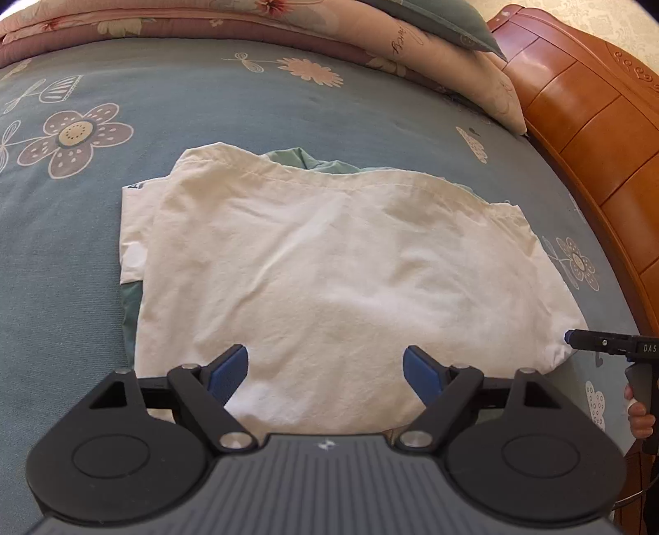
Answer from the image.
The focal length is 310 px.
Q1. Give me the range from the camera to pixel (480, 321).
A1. 25.3 centimeters.

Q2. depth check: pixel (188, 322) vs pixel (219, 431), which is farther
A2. Pixel (188, 322).

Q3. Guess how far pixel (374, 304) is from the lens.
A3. 22.3 centimeters.

